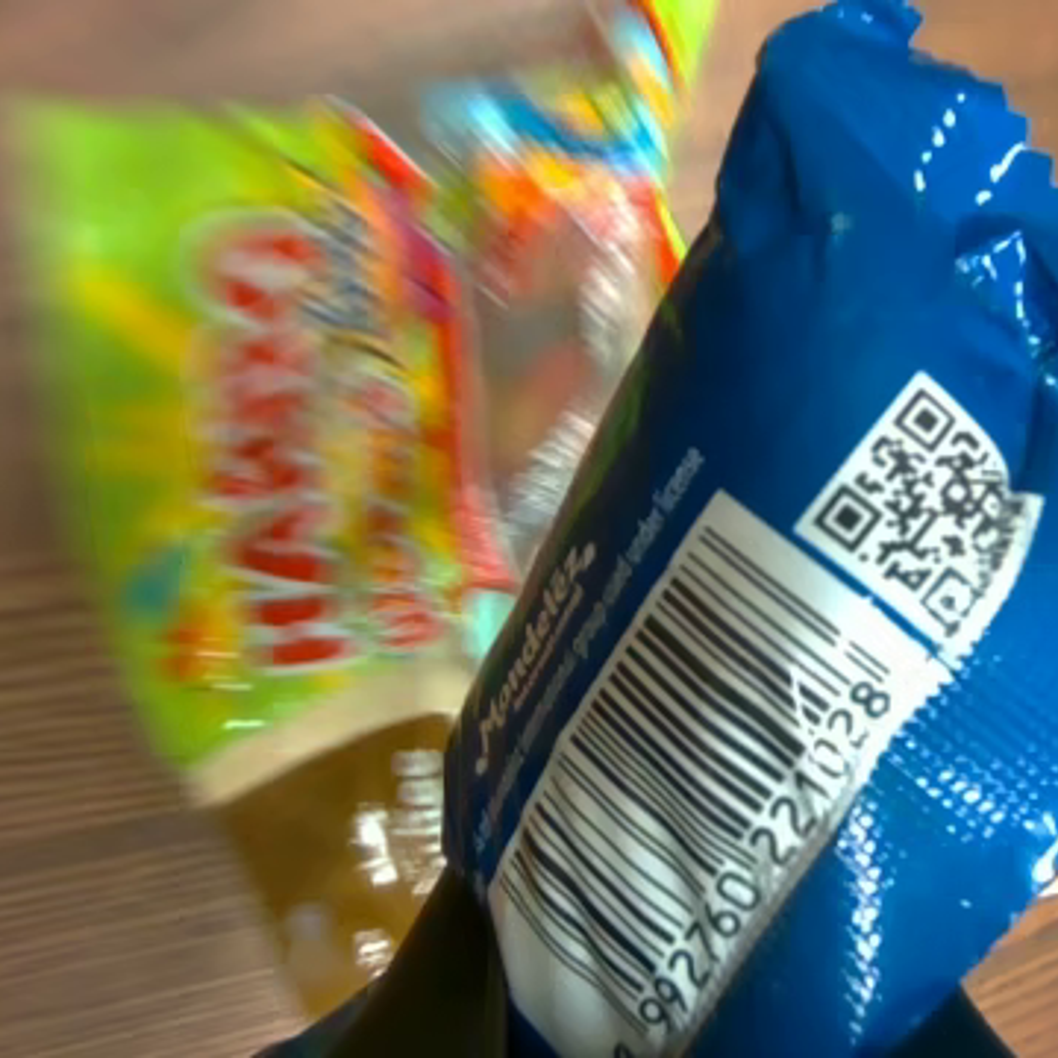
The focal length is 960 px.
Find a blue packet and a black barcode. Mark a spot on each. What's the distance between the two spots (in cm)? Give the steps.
Blue packet: at (980, 571), depth ≈ 5.6 cm
Black barcode: at (762, 680), depth ≈ 5.7 cm
Difference across the image ≈ 1.4 cm
Depth difference = 5.7 - 5.6 = 0.1 cm
Straight-line distance = sqrt(difference across the image^2 + depth difference^2) = sqrt(1.4^2 + 0.1^2) = 1.4 cm
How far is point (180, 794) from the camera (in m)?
0.24
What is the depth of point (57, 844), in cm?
23.9
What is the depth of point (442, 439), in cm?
23.4
